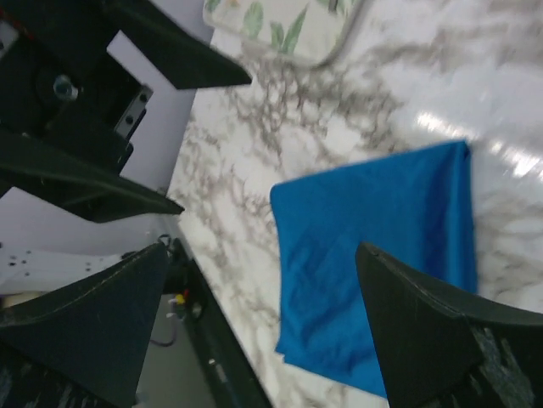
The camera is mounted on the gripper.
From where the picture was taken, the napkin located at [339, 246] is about three hundred eighty-four millimetres away.
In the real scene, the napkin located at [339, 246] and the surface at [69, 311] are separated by three hundred thirty millimetres, point to point.
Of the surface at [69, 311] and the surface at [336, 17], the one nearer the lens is the surface at [69, 311].
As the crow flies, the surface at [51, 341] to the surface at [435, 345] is eighty-six millimetres.
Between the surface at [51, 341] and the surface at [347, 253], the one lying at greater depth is the surface at [347, 253].
